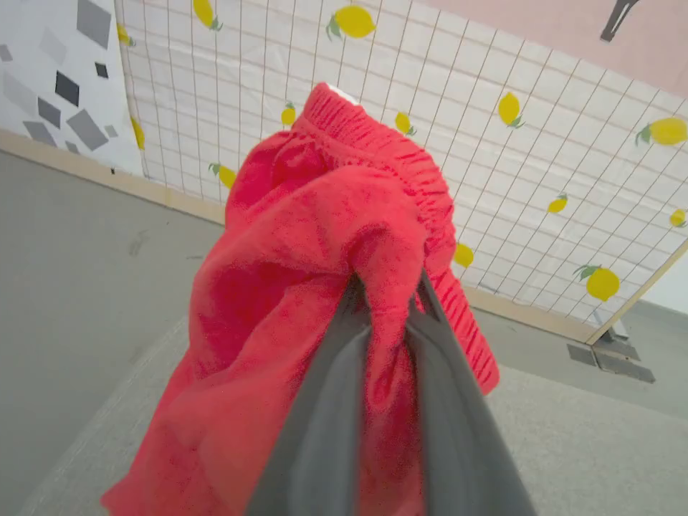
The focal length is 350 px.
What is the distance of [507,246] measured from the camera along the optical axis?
2.369 feet

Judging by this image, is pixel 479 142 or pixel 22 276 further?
pixel 22 276

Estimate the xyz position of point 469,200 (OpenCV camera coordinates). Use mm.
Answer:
(250, -116, 683)

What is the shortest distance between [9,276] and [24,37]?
1.569 ft

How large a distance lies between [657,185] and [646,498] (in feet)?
1.78

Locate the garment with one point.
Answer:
(279, 309)

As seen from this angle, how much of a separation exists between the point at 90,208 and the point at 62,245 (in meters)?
0.12

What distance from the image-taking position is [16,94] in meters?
0.81

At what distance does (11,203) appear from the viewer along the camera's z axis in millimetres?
845

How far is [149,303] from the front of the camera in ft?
2.38

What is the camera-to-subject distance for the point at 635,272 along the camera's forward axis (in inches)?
26.48

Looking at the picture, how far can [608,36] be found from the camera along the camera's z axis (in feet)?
1.52

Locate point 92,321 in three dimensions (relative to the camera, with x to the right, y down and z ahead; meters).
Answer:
(-0.458, 0.115, 0.683)

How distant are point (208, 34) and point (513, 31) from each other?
511 mm

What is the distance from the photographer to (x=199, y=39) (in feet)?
2.07

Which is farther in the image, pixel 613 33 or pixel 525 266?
pixel 525 266

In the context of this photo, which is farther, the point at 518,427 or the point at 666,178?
the point at 666,178

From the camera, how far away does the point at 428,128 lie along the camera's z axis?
2.039 ft
